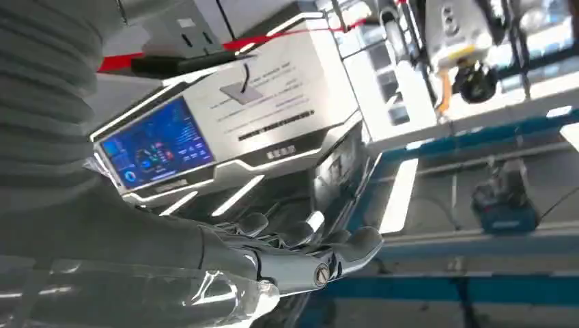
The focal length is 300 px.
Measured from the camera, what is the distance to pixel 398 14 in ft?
5.30

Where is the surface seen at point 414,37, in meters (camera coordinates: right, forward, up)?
(0.700, 1.643, 0.718)

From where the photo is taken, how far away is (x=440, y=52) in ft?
5.04

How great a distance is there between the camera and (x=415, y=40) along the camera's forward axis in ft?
5.40

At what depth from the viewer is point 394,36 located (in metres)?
1.67

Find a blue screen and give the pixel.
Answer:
[153, 147]

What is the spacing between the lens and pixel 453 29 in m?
1.47

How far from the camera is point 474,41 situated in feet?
4.74

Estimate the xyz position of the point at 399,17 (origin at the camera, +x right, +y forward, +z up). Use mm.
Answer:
(603, 1620, 821)

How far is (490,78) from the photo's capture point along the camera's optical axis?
1.58 metres

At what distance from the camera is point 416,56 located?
167.9 cm
